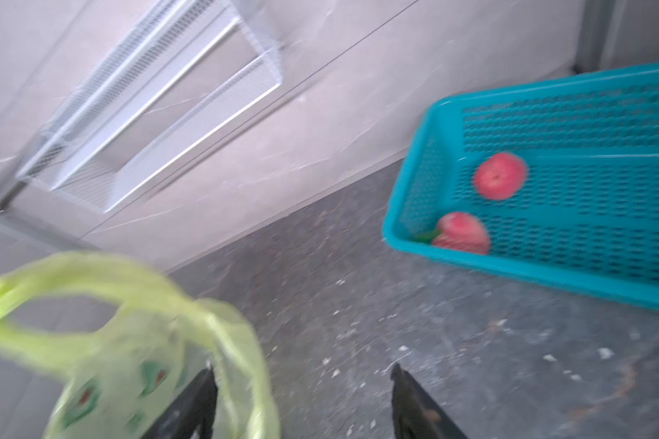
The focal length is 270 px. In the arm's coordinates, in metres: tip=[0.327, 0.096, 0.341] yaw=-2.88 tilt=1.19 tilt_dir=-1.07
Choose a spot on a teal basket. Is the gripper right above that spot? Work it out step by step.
Teal basket: pixel (599, 230)
Spot straight below the gripper: (450, 432)
Error right in the image: about 0.230 m
Error up in the image: about 0.189 m
Image right, in the arm's axes = (cos(yaw), sin(yaw)) = (cos(-2.88), sin(-2.88)) = (-0.966, -0.259)
Image up, in the arm's axes = (-sin(yaw), cos(yaw)) = (0.259, -0.966)
Move = error right * image right + error up * image up = 0.230 * (-0.966, -0.259) + 0.189 * (0.259, -0.966) = (-0.173, -0.242) m
Goal = tip + move = (0.327, 0.096) + (-0.173, -0.242) = (0.154, -0.146) m
Length of the move = sqrt((-0.173)^2 + (-0.242)^2) = 0.297 m
Lined up (within 0.02 m)? 0.297 >= 0.02, so no
